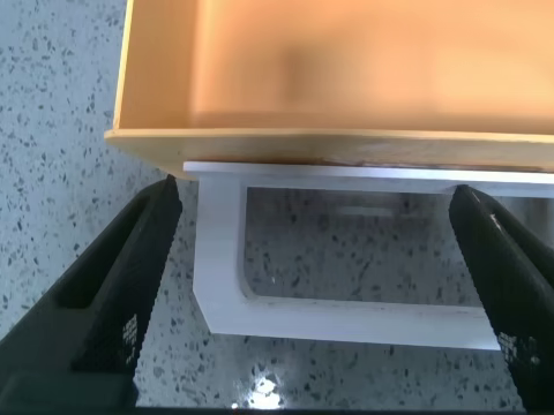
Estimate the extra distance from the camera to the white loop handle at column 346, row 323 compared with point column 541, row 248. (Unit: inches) Approximately 1.6 inches.
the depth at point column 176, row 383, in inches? It's 6.4 inches away.
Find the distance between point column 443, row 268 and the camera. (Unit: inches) Roughly 6.3 inches from the viewpoint.
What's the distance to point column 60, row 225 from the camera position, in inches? 6.9 inches or so.
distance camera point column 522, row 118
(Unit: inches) 5.4 inches or so.
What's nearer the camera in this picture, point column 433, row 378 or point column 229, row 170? I'd say point column 229, row 170.
